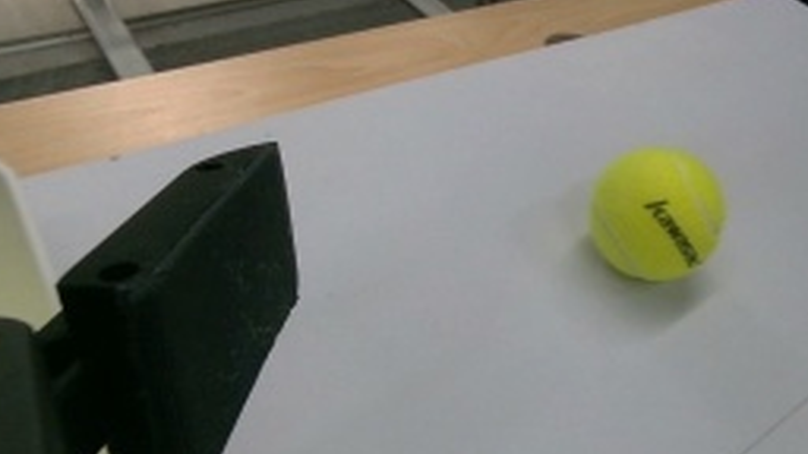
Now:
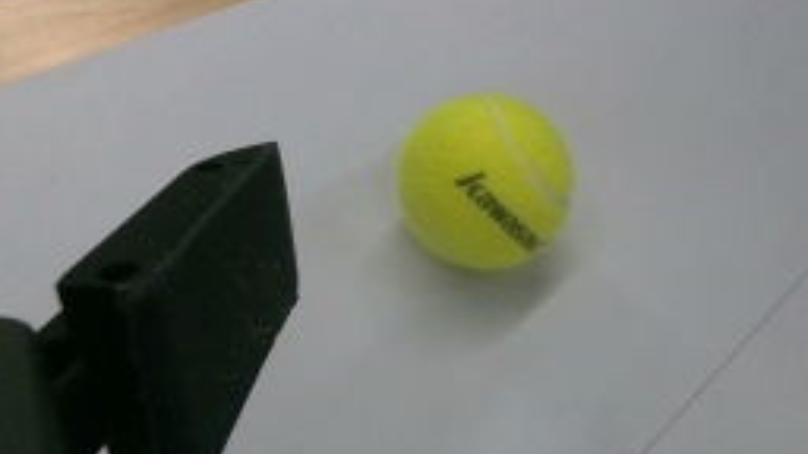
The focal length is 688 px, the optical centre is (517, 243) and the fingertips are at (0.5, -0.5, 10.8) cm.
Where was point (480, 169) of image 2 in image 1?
[665, 197]
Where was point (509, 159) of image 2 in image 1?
[685, 192]
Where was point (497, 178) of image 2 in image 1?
[676, 205]
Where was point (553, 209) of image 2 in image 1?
[711, 235]
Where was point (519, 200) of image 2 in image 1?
[689, 224]
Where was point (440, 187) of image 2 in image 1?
[631, 209]
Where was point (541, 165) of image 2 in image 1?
[705, 200]
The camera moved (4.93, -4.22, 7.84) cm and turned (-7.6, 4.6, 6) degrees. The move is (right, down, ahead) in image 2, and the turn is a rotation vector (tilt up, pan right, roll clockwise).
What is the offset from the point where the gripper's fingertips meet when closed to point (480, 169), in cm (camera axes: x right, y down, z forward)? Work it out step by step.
In image 1: (665, 197)
Lens distortion: small
With the camera's turn undone = (665, 197) rotated by (7.6, -4.6, -6) degrees = (600, 93)
Disparity in x = 600 − 480 = 120 px
Pixels from centre = 600 − 517 = 83 px
Depth = (focal length × move right − pixels from centre × move ahead) ÷ disparity = (688 × 4.93 − 83 × 7.84) ÷ 120 = (3391.84 − 650.72) ÷ 120 = 2741.12 ÷ 120 = 22.8 cm
Right of the camera = (x − centre x) × depth ÷ focal length = (480 − 517) × 22.8 ÷ 688 = -1.2 cm
Down from the camera = (y − centre y) × depth ÷ focal length = (169 − 243) × 22.8 ÷ 688 = -2.5 cm
From the fingertips = (right, down, depth) − fingertips = (-1.2, -2.5, 22.8) − (0.5, -0.5, 10.8) = (-1.7, -2.0, 12.0) cm
Between the fingers? no
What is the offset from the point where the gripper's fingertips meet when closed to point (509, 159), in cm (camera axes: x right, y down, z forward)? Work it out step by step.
In image 1: (685, 192)
Lens distortion: small
With the camera's turn undone = (685, 192) rotated by (7.6, -4.6, -6) degrees = (619, 86)
Disparity in x = 619 − 509 = 110 px
Pixels from centre = 619 − 517 = 102 px
Depth = (focal length × move right − pixels from centre × move ahead) ÷ disparity = (688 × 4.93 − 102 × 7.84) ÷ 110 = (3391.84 − 799.68) ÷ 110 = 2592.16 ÷ 110 = 23.6 cm
Right of the camera = (x − centre x) × depth ÷ focal length = (509 − 517) × 23.6 ÷ 688 = -0.3 cm
Down from the camera = (y − centre y) × depth ÷ focal length = (159 − 243) × 23.6 ÷ 688 = -2.9 cm
From the fingertips = (right, down, depth) − fingertips = (-0.3, -2.9, 23.6) − (0.5, -0.5, 10.8) = (-0.8, -2.4, 12.8) cm
Between the fingers? no
